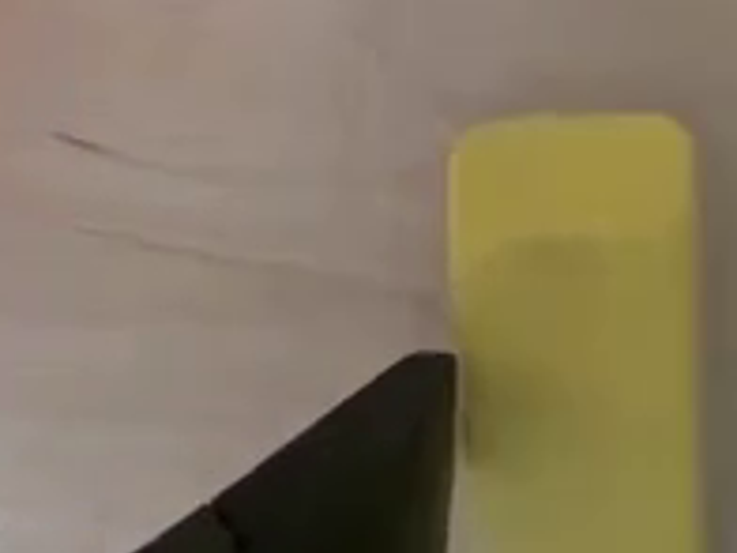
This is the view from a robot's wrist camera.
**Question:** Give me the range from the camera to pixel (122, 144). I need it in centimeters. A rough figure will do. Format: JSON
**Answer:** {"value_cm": 12}

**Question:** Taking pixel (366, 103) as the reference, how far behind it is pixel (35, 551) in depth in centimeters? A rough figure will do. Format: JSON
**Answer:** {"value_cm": 2}

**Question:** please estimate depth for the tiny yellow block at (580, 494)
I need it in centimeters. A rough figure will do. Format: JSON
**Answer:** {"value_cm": 11}

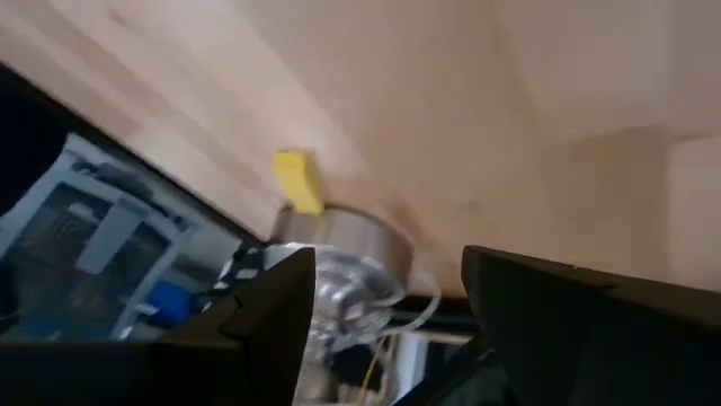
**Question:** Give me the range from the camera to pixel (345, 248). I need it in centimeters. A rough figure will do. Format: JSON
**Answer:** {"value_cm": 27}

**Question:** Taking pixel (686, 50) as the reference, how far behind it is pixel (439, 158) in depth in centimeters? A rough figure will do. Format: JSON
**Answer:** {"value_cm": 8}

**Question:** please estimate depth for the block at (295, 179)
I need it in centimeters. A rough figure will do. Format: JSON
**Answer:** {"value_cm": 24}

